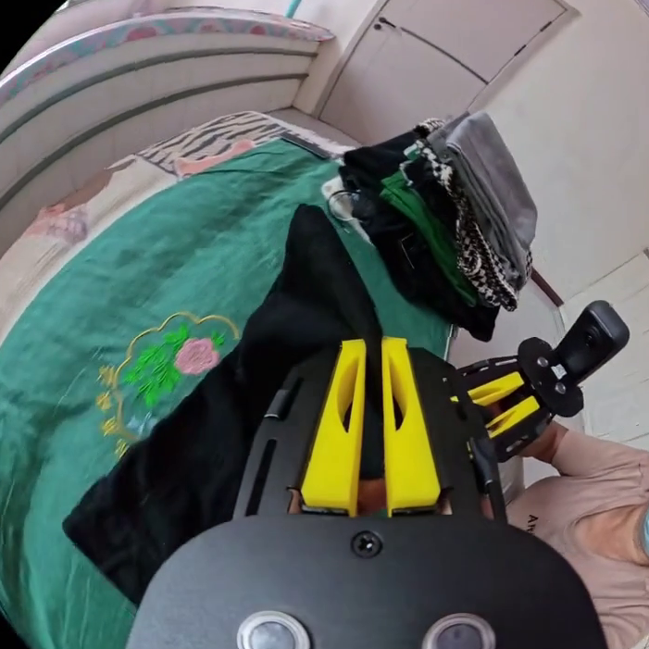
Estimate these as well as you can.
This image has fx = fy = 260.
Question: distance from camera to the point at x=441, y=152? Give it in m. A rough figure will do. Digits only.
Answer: 0.52

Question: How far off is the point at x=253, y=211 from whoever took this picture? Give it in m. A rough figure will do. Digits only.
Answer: 0.71

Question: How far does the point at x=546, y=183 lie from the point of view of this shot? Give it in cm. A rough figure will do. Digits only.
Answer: 194

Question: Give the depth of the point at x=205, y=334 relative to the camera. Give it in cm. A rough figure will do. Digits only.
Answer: 51

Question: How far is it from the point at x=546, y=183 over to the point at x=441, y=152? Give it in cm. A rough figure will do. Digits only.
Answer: 280

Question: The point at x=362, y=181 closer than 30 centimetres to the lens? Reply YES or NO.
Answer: NO

